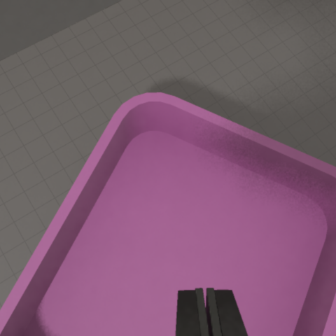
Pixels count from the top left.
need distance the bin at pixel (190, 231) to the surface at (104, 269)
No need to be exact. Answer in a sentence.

It comes to 7 centimetres.

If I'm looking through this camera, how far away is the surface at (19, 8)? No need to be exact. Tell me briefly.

Depth: 113 centimetres.

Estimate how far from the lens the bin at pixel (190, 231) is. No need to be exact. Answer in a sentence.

That's 30 centimetres.

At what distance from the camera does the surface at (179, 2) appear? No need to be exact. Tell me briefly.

Looks like 37 centimetres.

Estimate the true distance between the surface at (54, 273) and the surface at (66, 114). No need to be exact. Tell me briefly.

Close to 13 centimetres.

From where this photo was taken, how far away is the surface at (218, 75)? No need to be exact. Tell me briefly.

About 35 centimetres from the camera.

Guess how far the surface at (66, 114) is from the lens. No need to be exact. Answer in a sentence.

The surface at (66, 114) sits about 33 centimetres away.

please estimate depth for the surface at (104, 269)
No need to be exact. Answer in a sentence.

That's 29 centimetres.

